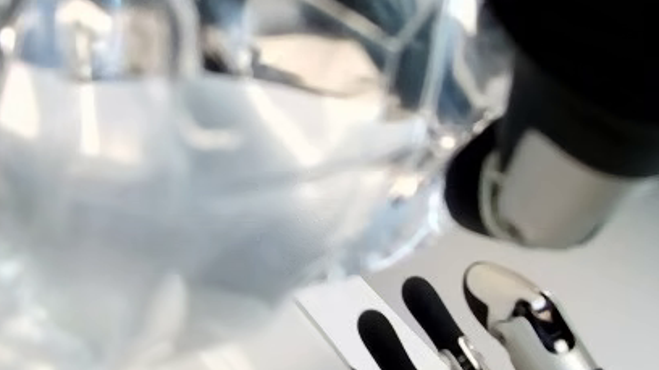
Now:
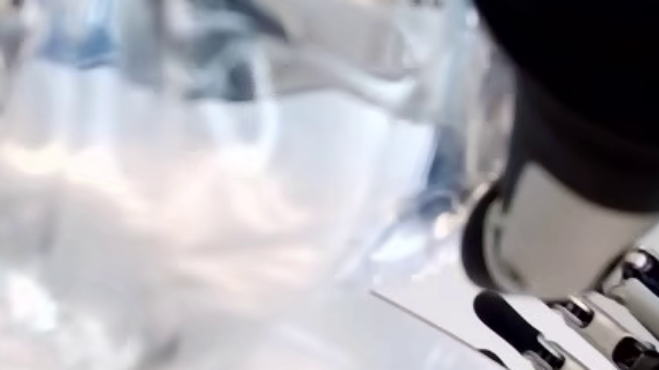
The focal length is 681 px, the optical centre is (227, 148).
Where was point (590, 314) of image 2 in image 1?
out of view
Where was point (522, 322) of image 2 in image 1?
[403, 356]
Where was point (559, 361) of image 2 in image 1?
out of view
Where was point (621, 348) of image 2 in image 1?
out of view
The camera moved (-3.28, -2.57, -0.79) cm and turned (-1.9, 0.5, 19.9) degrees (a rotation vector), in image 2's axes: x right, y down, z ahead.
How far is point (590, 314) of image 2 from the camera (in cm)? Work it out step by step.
In image 1: out of view, so can't triangulate
Estimated depth ≈ 21.1 cm
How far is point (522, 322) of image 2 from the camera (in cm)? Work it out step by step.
In image 1: (403, 356)
Lens distortion: too large to triangulate
Estimated depth ≈ 22.0 cm
